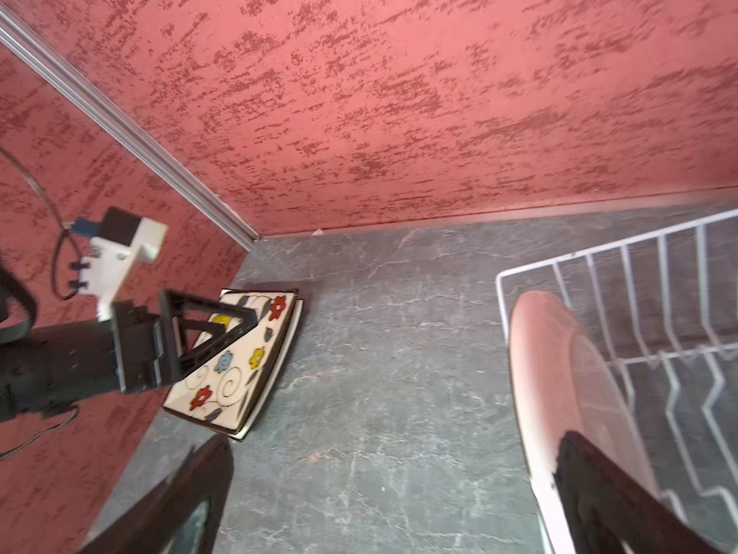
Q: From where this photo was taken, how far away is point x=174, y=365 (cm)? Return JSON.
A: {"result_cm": 25.3}
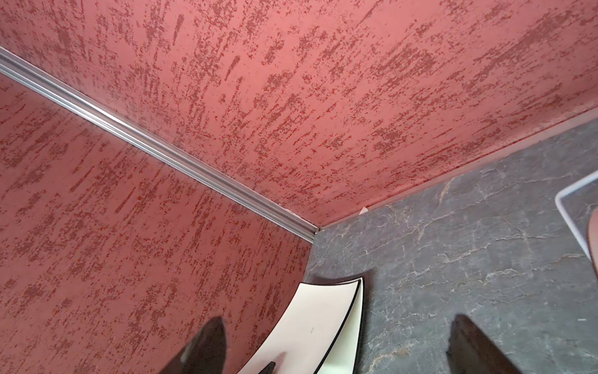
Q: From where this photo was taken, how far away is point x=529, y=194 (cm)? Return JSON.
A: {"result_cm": 34.6}
